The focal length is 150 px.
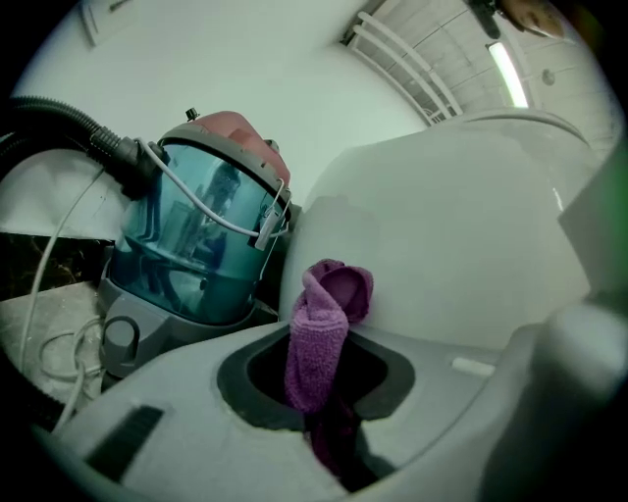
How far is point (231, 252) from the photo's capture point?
0.635ft

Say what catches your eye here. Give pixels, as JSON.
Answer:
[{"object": "white ceramic toilet", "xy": [442, 225]}, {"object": "purple terry cloth", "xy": [321, 328]}]

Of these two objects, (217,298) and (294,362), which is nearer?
(294,362)

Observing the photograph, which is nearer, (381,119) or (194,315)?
(194,315)

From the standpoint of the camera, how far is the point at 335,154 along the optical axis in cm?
72.8

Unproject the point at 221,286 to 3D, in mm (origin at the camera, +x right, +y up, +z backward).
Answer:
(-136, -57, -191)

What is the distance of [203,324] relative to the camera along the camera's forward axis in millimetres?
176

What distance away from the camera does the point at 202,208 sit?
0.155m

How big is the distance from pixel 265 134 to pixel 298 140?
0.167 meters

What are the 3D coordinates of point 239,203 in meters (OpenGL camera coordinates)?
(-0.106, 0.063, -0.192)

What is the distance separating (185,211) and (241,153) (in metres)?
0.109

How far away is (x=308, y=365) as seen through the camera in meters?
0.070

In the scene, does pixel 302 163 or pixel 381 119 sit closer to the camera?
pixel 302 163

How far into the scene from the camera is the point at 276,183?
22.1 cm

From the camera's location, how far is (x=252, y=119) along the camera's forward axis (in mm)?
543

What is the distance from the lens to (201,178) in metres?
0.153

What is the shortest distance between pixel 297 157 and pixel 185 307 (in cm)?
72.3

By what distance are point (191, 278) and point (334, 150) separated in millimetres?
851
